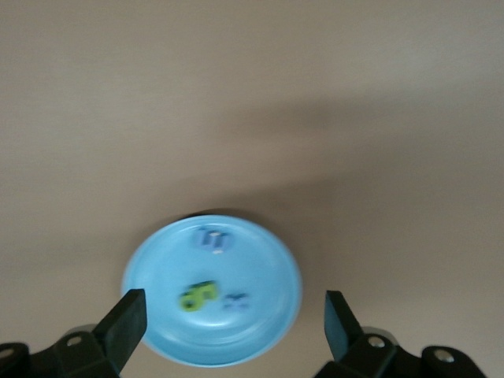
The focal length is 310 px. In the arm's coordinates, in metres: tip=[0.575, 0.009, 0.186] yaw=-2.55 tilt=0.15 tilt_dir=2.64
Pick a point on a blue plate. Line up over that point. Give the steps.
Blue plate: at (219, 279)
Where the gripper would land: (233, 209)
Gap right in the picture ≈ -0.021 m
Gap up in the picture ≈ -0.086 m
Picture right, in the arm's axes = (cos(yaw), sin(yaw)) = (cos(-2.55), sin(-2.55)) = (-0.830, -0.558)
Picture up, in the arm's axes = (-sin(yaw), cos(yaw)) = (0.558, -0.830)
Move = gap right * picture right + gap up * picture up = -0.021 * (-0.830, -0.558) + (-0.086) * (0.558, -0.830) = (-0.031, 0.083) m
New position = tip + move = (0.575, 0.009) + (-0.031, 0.083) = (0.544, 0.092) m
Length of the move = sqrt((-0.031)^2 + 0.083^2) = 0.089 m
Lined up to begin with (within 0.02 m)? 0.089 >= 0.02, so no
